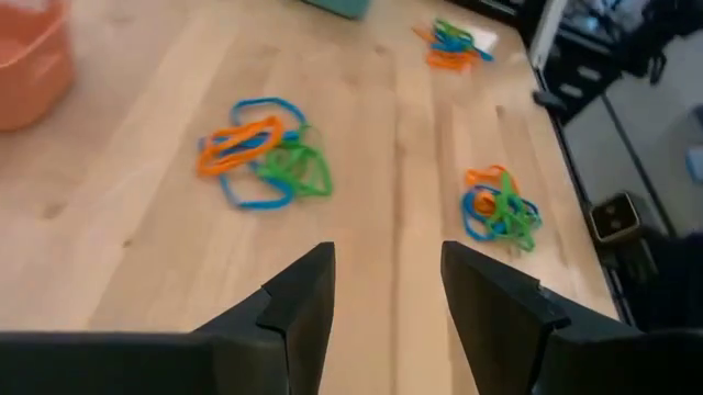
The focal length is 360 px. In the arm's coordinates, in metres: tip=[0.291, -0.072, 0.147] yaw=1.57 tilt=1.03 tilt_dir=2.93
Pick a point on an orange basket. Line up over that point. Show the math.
Orange basket: pixel (37, 71)
Spot straight below the gripper: (292, 368)
Error right in the picture ≈ -0.197 m
Error up in the picture ≈ 0.158 m
Picture right, in the arm's axes = (cos(yaw), sin(yaw)) = (cos(1.57), sin(1.57)) = (0.001, 1.000)
Picture up, in the arm's axes = (-sin(yaw), cos(yaw)) = (-1.000, 0.001)
Move = error right * picture right + error up * picture up = -0.197 * (0.001, 1.000) + 0.158 * (-1.000, 0.001) = (-0.158, -0.197) m
New position = tip + move = (0.291, -0.072) + (-0.158, -0.197) = (0.133, -0.269) m
Length of the move = sqrt((-0.158)^2 + (-0.197)^2) = 0.253 m
Lined up before moving (within 0.02 m)? 0.253 >= 0.02, so no
